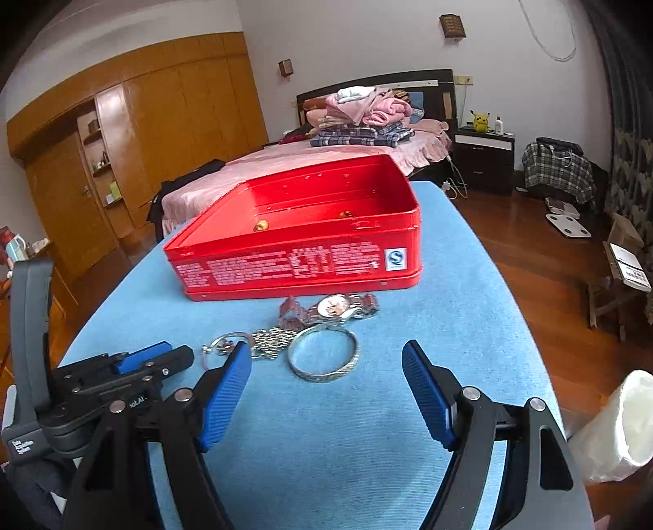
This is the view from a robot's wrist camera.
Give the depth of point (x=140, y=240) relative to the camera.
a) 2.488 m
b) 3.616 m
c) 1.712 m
a)
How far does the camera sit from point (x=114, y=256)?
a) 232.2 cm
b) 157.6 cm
a)
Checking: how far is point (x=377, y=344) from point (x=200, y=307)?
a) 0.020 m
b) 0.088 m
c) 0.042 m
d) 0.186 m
d)
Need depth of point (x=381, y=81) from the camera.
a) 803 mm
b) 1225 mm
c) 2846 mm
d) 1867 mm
d)
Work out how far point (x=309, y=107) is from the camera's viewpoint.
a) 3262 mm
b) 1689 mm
b)
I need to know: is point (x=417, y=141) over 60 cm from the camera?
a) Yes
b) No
a)
